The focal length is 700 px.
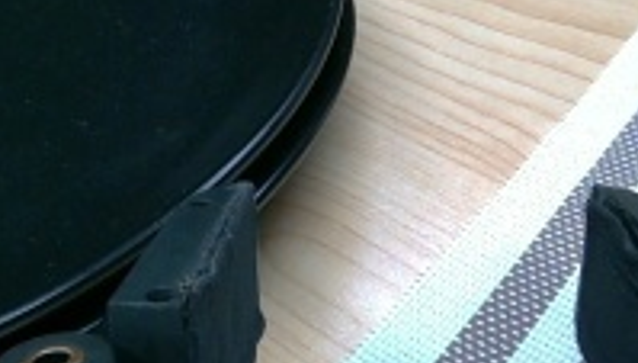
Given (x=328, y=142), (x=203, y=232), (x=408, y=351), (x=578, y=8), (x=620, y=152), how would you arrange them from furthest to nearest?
(x=578, y=8) → (x=328, y=142) → (x=620, y=152) → (x=408, y=351) → (x=203, y=232)

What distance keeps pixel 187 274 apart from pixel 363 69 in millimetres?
141

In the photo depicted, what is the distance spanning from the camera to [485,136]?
0.179m

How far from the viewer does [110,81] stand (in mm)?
189

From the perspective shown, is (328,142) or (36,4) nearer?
(328,142)

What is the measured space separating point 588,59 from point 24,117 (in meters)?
0.153

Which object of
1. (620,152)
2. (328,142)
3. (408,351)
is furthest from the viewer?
(328,142)

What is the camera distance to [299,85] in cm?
14.2

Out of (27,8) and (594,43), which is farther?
(27,8)

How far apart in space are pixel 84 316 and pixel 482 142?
106mm

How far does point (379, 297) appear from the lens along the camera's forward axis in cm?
14.9

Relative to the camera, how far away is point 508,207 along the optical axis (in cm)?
16.0

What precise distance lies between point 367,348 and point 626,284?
0.067m

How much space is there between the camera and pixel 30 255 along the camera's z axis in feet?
0.482

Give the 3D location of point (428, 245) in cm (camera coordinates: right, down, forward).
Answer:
(2.5, 1.5, 15.7)

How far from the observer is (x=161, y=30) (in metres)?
0.202

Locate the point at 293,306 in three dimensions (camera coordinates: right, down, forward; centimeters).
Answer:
(-0.5, 2.7, 15.1)

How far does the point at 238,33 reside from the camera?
0.626 ft

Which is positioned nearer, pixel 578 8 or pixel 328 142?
pixel 328 142

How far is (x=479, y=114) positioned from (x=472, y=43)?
3.3cm

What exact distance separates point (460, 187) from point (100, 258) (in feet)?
0.286

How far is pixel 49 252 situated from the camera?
0.479 feet

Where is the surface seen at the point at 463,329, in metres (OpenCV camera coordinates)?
(0.030, 0.030, 0.139)
